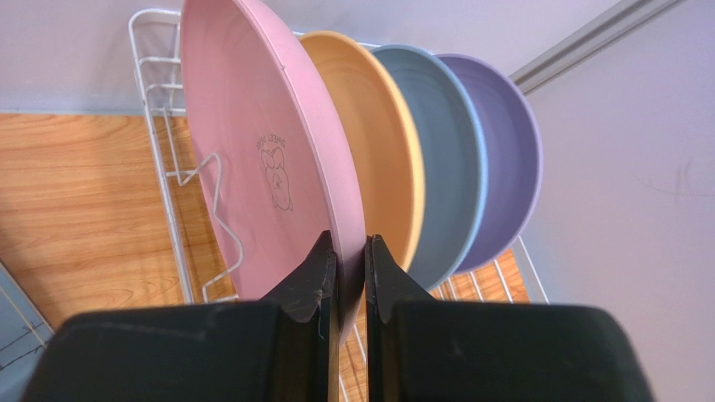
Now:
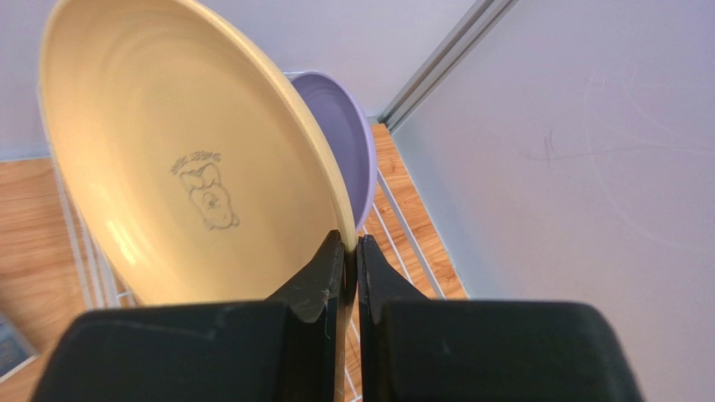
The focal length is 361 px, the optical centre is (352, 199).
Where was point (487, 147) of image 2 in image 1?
[594, 168]
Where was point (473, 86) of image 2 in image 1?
[589, 97]
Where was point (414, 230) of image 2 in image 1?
hidden
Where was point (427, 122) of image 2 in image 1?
hidden
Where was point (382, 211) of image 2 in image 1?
hidden
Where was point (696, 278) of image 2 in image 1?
out of view
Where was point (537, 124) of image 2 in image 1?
[671, 152]
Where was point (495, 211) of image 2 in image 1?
[589, 240]
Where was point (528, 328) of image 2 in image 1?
on the gripper
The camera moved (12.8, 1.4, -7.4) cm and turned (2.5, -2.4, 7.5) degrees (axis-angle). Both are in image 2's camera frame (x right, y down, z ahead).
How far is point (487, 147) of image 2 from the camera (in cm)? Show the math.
Same point in image 1: (594, 168)
Lens distortion: small
Corrected for the turn = (594, 168) rotated by (-2.5, 2.4, -7.5) degrees = (610, 150)
Shift in x = 610 - 487 = 123 px
Pixels from centre = 610 - 352 = 258 px
Depth = (focal length * move right - pixels from centre * move ahead) / shift = (361 * 12.8 - 258 * (-7.4)) / 123 = (4620.8 - (-1909.2)) / 123 = 6530 / 123 = 53.1 cm
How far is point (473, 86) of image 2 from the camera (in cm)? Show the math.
Same point in image 1: (589, 97)
Lens distortion: small
Corrected for the turn = (589, 97) rotated by (-2.5, 2.4, -7.5) degrees = (593, 80)
Shift in x = 593 - 473 = 120 px
Pixels from centre = 593 - 352 = 241 px
Depth = (focal length * move right - pixels from centre * move ahead) / shift = (361 * 12.8 - 241 * (-7.4)) / 120 = (4620.8 - (-1783.4)) / 120 = 6404.2 / 120 = 53.4 cm
